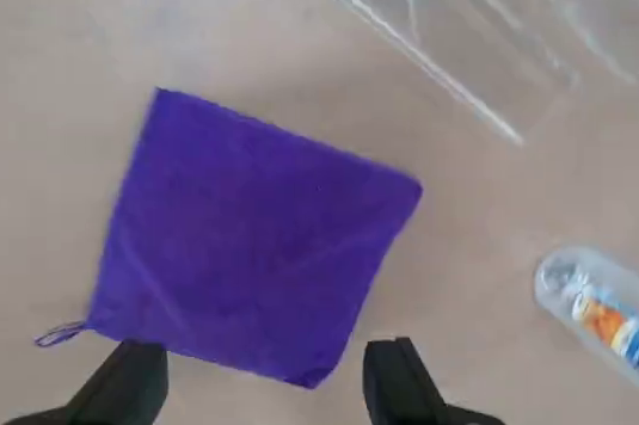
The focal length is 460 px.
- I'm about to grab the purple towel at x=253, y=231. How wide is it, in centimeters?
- Close to 28.7 centimeters.
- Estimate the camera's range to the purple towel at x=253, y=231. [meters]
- That's 0.486 meters.
